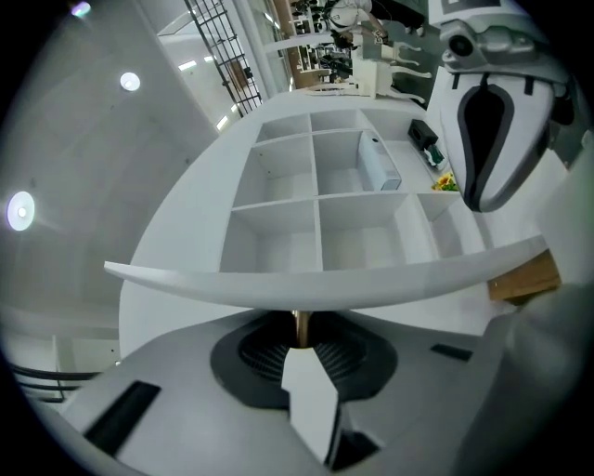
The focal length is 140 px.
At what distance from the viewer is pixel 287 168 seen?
789mm

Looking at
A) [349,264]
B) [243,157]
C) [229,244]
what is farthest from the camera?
[243,157]

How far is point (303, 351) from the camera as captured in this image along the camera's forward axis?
470 millimetres

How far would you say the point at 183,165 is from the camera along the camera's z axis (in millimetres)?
3577

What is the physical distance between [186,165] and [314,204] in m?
5.574

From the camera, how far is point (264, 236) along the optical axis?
27.33 inches

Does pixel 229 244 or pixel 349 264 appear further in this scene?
pixel 349 264

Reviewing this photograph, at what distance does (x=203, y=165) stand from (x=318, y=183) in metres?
1.257

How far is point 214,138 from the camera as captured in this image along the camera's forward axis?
395.9 cm

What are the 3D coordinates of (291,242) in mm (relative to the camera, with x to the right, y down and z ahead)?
(-36, 30, 656)

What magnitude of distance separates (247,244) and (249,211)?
156 mm

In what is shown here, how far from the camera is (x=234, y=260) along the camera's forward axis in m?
0.483

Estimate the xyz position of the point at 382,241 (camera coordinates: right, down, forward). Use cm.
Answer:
(37.0, 2.4, 57.0)

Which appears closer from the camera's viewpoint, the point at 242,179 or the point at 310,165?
the point at 242,179

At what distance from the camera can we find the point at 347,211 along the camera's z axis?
1.633ft

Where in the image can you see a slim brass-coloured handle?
(300,325)

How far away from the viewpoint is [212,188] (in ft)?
3.157

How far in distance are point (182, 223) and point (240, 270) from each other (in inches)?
31.79
